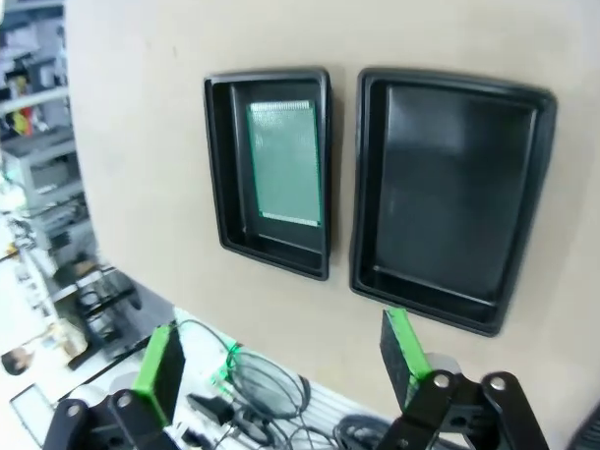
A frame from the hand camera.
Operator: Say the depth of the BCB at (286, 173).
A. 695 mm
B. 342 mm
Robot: B.
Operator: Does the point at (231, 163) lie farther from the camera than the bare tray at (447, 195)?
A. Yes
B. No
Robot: A.
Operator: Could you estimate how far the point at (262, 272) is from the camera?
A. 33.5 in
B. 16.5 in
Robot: B.
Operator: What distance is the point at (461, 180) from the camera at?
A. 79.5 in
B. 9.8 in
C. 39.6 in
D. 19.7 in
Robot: B.
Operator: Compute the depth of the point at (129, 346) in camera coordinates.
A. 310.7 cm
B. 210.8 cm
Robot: A.
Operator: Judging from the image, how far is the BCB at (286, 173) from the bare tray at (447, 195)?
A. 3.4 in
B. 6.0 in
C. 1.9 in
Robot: B.
